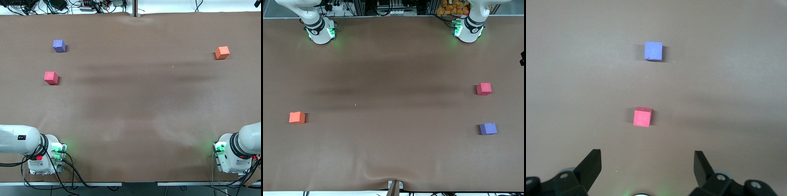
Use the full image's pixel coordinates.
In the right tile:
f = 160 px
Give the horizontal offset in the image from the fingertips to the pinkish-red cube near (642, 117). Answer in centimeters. 4.8 centimeters left
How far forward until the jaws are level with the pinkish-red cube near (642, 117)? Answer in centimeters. 43.1 centimeters
